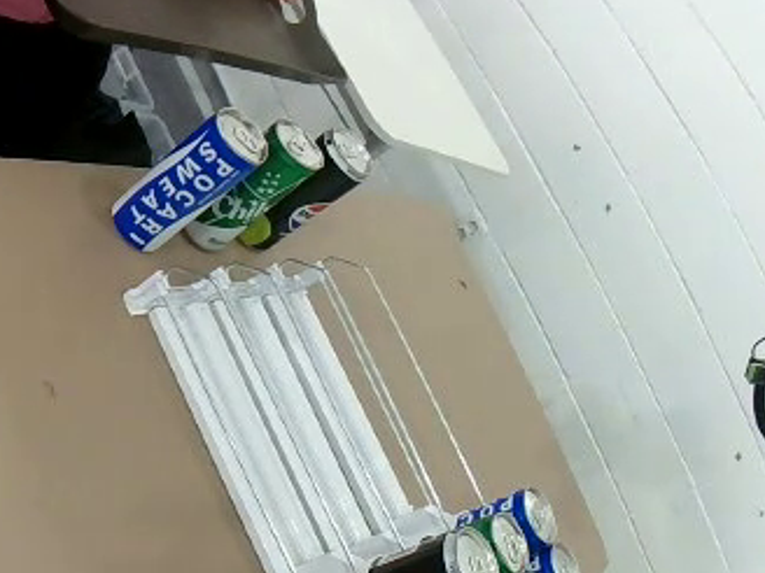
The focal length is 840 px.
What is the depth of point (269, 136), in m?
0.641
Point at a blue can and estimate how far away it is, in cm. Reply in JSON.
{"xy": [225, 147], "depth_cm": 59.9}
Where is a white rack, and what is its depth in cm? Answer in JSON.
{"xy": [309, 474], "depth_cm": 69.9}
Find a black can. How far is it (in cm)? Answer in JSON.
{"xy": [344, 150], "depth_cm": 71.1}
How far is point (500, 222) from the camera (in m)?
2.139
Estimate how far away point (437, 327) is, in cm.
101.5
